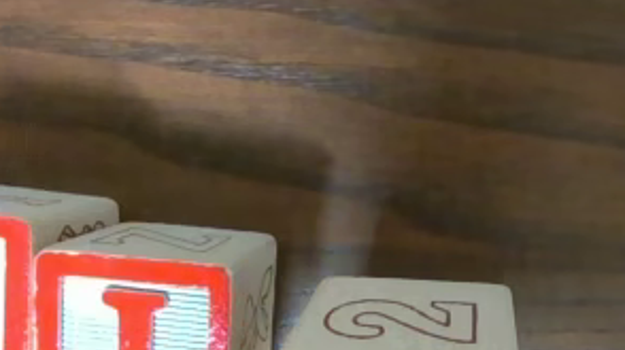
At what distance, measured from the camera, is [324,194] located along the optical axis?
0.417 feet

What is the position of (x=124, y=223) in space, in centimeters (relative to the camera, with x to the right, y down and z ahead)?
(-3.4, 0.9, 13.0)

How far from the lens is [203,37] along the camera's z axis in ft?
0.423

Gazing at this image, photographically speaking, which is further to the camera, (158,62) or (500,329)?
(158,62)

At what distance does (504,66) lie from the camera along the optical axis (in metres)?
0.120

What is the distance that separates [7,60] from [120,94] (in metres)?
0.022

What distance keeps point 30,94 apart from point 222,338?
65mm

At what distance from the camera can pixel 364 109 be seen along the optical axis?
0.410 ft

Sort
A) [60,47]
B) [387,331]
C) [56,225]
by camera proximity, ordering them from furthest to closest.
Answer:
[60,47]
[56,225]
[387,331]

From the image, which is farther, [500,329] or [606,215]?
[606,215]

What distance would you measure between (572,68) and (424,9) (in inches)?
1.10

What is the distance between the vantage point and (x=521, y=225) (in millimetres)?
121

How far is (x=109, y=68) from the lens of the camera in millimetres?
132

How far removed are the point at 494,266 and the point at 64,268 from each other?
0.235ft

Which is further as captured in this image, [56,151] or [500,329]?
[56,151]

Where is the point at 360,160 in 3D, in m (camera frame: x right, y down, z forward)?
(0.009, -0.003, 0.126)

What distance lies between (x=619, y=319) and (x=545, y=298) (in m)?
0.014

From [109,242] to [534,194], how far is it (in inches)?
2.85

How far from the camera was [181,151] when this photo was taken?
13.1 cm

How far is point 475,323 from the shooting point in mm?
92

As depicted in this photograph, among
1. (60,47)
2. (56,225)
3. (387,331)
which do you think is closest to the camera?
(387,331)

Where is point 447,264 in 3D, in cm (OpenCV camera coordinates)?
(2.5, 1.6, 12.4)

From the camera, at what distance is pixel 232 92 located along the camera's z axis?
0.422 ft
